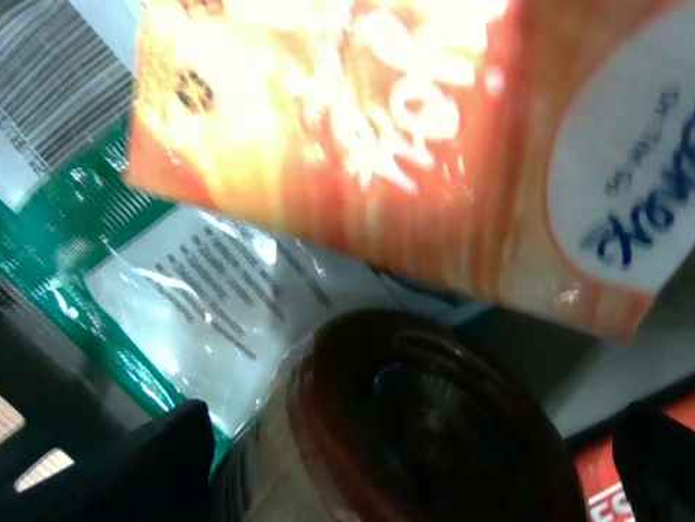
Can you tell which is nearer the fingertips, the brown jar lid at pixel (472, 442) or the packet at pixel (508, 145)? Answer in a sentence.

The brown jar lid is the nearer one.

